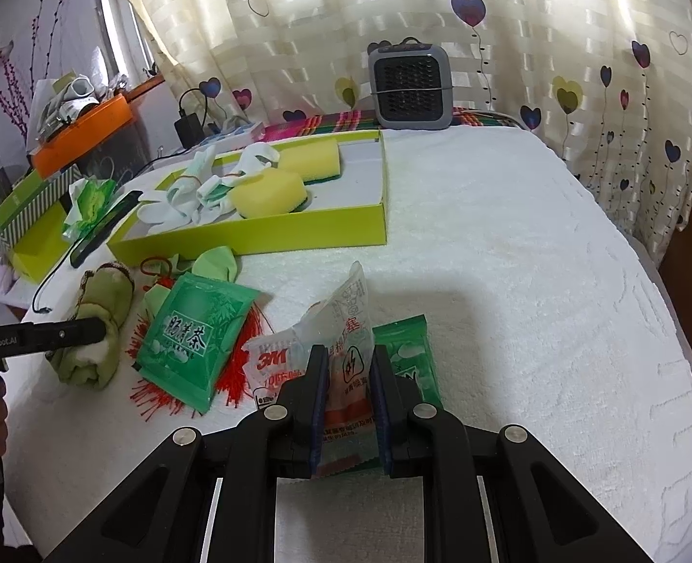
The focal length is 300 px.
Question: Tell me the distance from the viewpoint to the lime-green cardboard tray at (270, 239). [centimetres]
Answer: About 21.1 cm from the camera.

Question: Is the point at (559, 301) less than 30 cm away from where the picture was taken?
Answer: Yes.

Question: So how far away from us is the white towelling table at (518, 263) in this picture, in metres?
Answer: Roughly 0.175 m.

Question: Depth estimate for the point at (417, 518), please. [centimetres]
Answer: It's about 9.0 cm away.

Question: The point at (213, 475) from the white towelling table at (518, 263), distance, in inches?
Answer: It's about 7.8 in.

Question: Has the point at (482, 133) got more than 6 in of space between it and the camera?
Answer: Yes.

